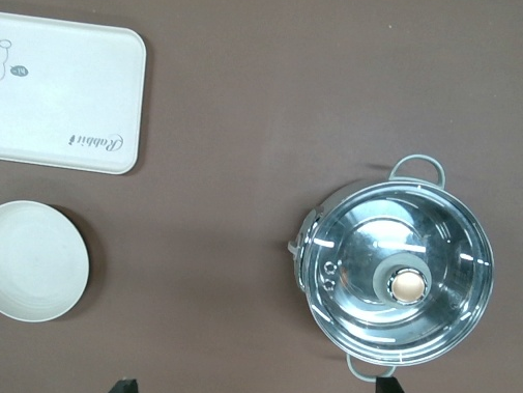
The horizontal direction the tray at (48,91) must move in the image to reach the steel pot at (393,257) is right.
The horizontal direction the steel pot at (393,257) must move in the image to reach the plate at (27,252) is left.
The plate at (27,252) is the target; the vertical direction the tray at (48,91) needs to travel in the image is down.
